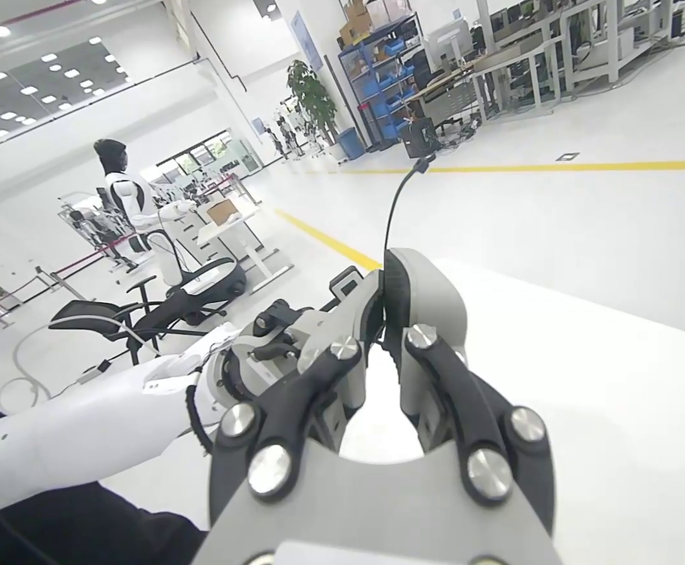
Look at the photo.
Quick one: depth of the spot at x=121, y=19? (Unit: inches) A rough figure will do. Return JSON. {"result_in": 238}
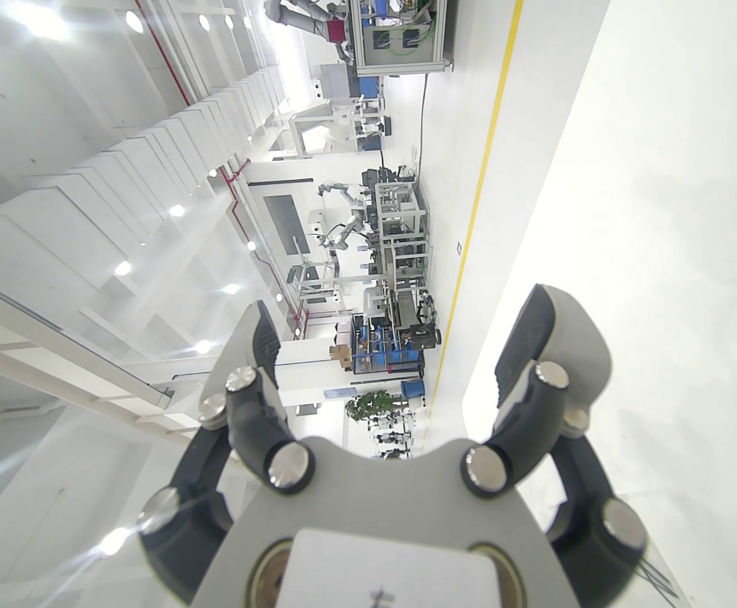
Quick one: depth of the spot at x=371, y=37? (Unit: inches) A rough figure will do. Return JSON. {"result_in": 86}
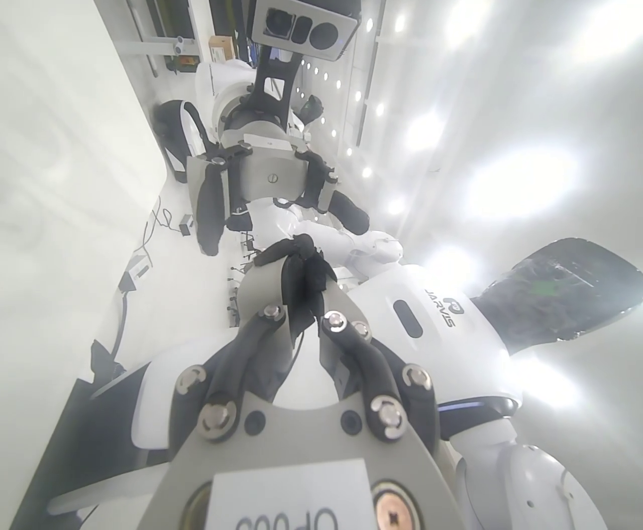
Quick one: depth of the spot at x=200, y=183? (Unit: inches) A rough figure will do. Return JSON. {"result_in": 5}
